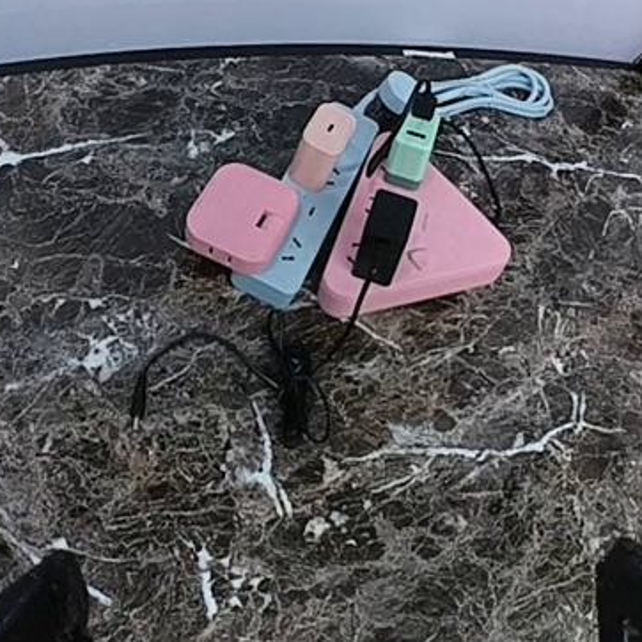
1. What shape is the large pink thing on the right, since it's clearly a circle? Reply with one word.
Triangular
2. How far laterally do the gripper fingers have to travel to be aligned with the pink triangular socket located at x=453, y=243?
78 mm to the right, roughly.
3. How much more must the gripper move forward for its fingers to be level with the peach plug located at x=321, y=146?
314 mm ahead.
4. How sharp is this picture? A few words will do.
Somewhat soft and grainy
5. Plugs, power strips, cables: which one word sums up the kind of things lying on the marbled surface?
Electronics
